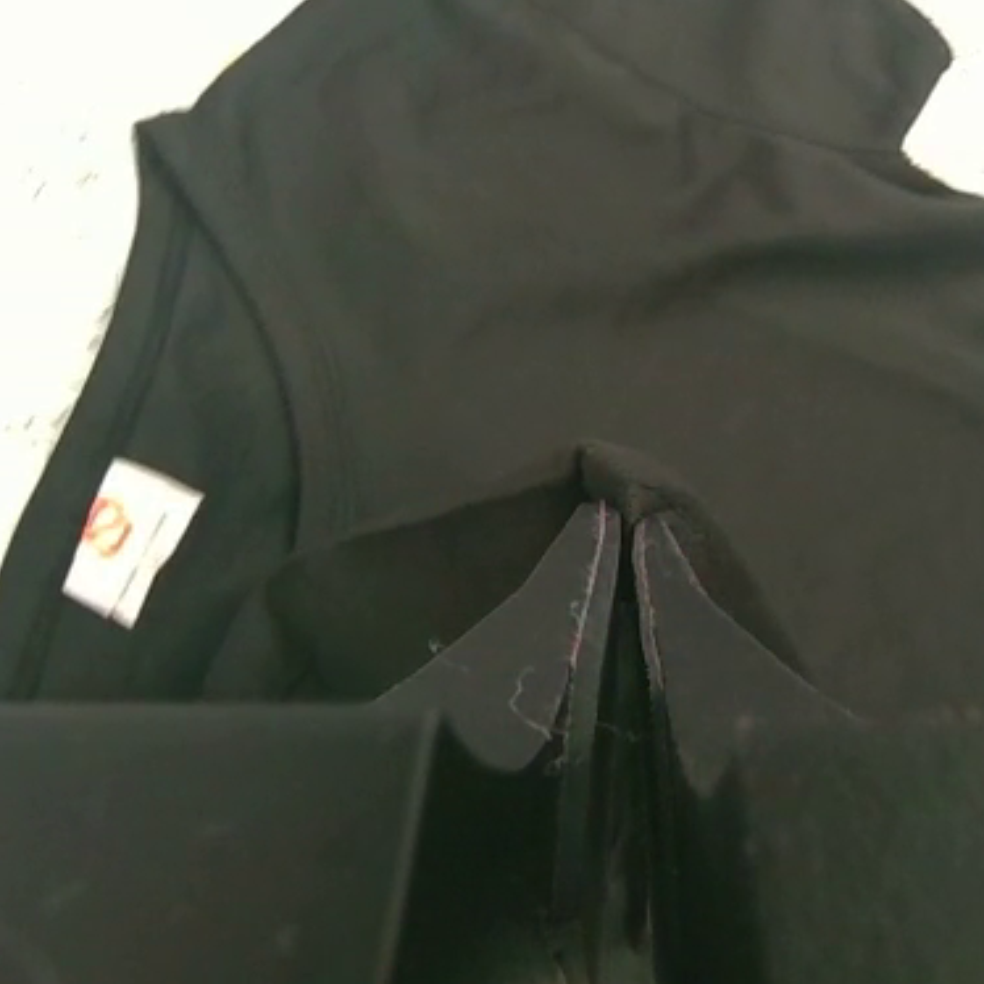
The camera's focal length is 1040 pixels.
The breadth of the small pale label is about 0.8 inches.
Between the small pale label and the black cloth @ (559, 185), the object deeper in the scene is the black cloth.
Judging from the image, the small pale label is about 1.3 inches long.
